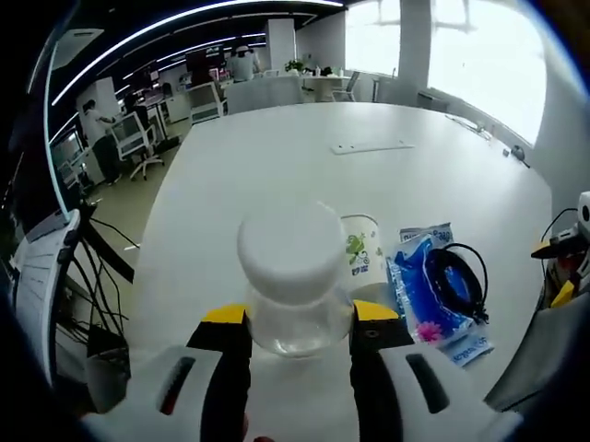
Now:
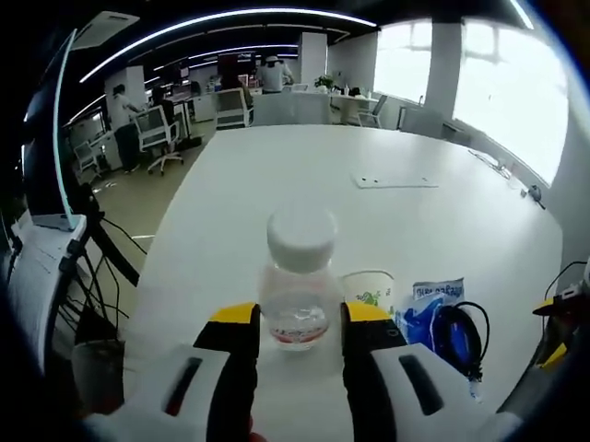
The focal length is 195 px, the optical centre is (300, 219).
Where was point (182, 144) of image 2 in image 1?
[160, 146]
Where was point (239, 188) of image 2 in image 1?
[222, 170]
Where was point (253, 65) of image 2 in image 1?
[222, 58]
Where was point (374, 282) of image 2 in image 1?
[358, 225]
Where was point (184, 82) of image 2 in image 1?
[155, 85]
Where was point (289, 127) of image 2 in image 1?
[263, 111]
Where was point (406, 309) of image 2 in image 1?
[395, 253]
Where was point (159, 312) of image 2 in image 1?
[158, 295]
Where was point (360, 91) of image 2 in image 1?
[332, 70]
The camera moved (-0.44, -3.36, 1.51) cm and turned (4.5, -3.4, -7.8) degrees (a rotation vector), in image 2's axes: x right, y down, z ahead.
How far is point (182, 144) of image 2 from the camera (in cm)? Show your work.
Same point in image 1: (160, 146)
Lens distortion: too large to triangulate
Estimated depth ≈ 265.9 cm
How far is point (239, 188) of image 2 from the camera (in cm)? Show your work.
Same point in image 1: (222, 170)
Lens distortion: too large to triangulate
Estimated depth ≈ 42.6 cm
